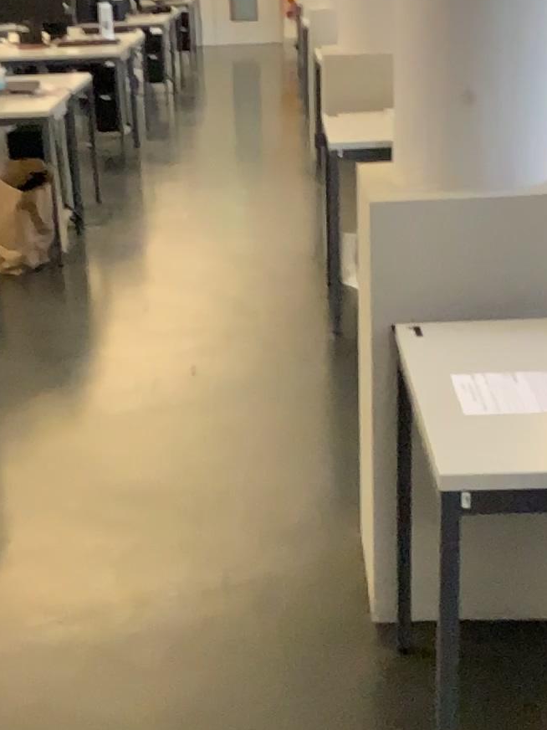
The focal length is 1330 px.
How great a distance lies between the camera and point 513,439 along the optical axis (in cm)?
209

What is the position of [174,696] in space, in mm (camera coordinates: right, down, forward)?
(-207, 694, 2743)

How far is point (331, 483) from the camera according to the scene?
3819 millimetres

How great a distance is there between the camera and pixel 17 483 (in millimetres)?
3909

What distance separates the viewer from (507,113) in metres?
2.73

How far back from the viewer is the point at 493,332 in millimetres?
2572

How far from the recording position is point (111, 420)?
4.40 metres

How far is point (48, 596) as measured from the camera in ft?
10.5

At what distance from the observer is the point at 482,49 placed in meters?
2.67

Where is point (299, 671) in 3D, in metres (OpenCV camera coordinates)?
(0.06, 0.66, 2.83)

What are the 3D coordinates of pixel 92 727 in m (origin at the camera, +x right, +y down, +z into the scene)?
(-0.36, 0.73, 2.64)

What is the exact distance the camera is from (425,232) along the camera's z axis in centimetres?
274
